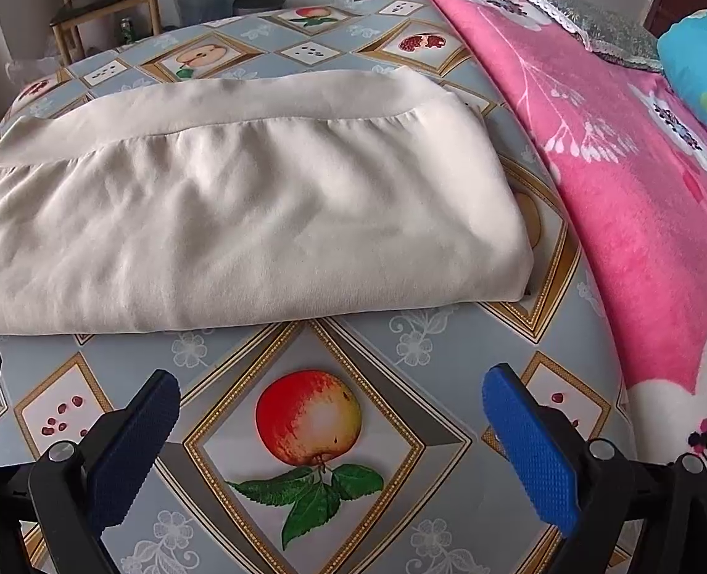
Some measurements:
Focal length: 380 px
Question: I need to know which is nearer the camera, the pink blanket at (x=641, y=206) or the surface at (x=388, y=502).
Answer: the surface at (x=388, y=502)

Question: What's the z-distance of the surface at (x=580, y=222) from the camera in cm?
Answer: 29cm

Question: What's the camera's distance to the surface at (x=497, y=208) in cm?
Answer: 24cm

